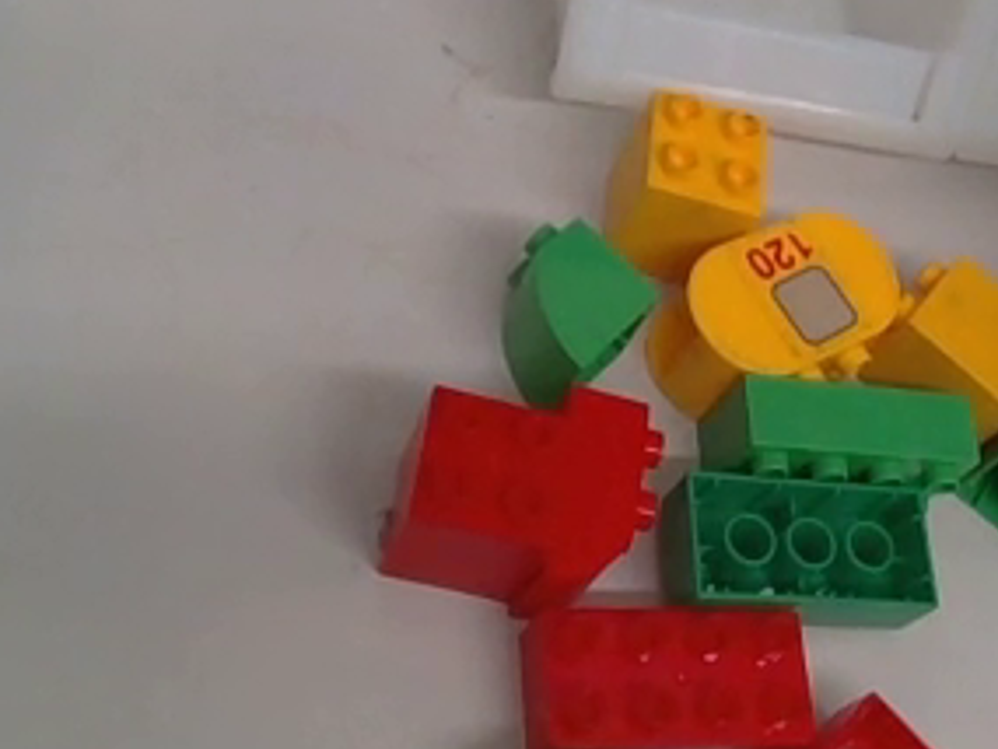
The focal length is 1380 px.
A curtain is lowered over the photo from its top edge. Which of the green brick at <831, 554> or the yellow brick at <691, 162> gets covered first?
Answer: The yellow brick.
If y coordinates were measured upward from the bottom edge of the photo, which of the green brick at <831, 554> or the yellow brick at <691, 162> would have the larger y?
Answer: The yellow brick.
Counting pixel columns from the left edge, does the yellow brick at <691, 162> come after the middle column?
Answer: Yes.
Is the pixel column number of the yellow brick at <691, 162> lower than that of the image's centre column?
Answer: No.
